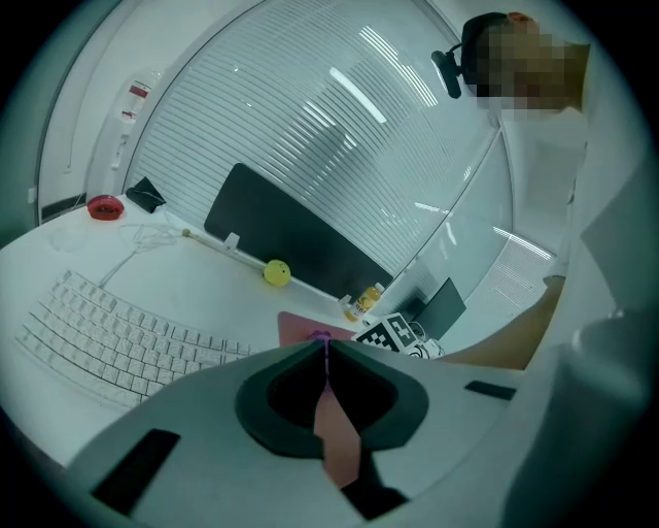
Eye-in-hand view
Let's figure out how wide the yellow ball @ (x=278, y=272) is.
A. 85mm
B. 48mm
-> A
